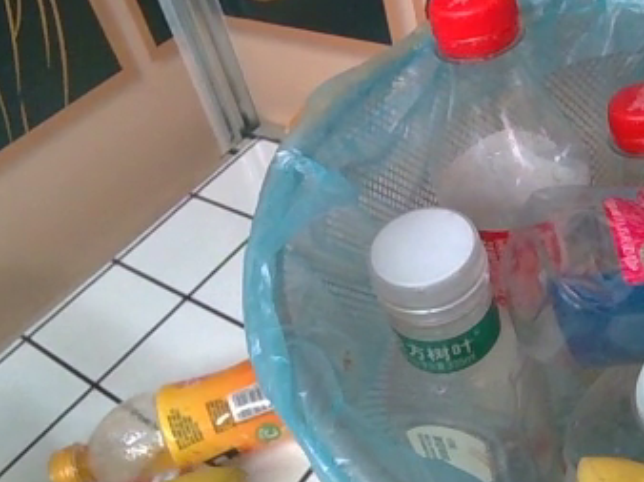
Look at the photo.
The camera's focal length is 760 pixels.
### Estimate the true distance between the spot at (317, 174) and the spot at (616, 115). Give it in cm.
about 13.3 cm

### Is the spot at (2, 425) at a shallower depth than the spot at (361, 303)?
no

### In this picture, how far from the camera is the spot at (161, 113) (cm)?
about 79.7 cm

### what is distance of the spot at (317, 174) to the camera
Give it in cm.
about 24.7 cm

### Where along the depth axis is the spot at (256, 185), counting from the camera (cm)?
about 73.7 cm

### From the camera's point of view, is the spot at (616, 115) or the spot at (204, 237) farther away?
the spot at (204, 237)

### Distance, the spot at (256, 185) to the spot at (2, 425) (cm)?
about 29.9 cm

